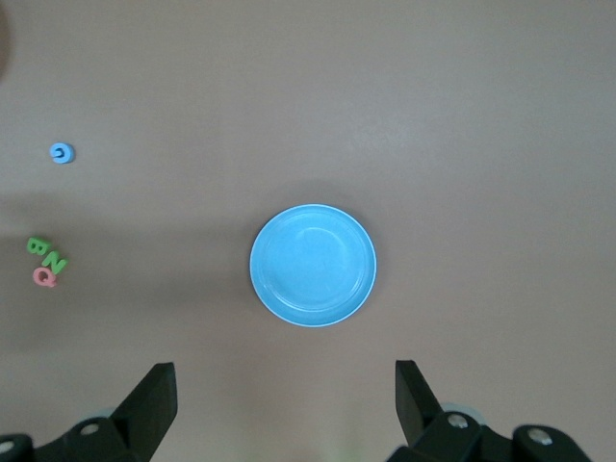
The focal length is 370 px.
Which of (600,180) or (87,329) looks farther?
(87,329)

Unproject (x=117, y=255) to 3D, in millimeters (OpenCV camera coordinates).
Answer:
(-318, 38, 612)

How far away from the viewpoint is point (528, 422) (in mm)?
647

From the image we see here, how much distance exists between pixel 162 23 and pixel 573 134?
25.53 inches

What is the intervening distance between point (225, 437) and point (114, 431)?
2.132 feet

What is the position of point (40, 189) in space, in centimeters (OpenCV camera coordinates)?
(-43.6, -7.0, 59.7)

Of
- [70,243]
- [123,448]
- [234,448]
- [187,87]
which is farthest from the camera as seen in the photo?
[234,448]

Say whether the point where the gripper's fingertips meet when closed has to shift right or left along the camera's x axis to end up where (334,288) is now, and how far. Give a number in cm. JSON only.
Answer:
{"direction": "right", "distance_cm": 5.1}

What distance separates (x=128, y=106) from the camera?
1.884 feet

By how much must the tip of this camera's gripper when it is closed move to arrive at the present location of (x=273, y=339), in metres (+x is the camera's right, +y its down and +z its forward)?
(-0.051, 0.121, 0.468)

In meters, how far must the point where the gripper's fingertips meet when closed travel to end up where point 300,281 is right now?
0.446

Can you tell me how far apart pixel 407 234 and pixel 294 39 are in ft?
1.134

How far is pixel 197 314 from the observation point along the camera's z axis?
24.67 inches

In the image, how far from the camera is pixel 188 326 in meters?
0.631

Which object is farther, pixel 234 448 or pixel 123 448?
pixel 234 448

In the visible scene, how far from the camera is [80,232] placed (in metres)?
0.607

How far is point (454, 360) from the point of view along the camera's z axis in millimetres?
631

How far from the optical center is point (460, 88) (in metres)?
0.561

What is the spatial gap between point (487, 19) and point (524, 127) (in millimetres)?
169

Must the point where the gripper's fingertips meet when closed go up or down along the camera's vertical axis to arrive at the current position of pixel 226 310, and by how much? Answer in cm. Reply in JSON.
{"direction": "down", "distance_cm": 7.1}

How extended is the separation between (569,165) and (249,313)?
562mm

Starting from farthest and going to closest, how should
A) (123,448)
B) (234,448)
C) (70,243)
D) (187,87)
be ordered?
(234,448) → (70,243) → (187,87) → (123,448)

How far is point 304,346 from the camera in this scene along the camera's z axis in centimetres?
63.2

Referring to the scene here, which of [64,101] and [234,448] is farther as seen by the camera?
[234,448]

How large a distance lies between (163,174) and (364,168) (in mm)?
318

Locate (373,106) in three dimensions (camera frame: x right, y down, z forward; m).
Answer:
(0.098, -0.193, 0.568)

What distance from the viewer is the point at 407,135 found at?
574mm
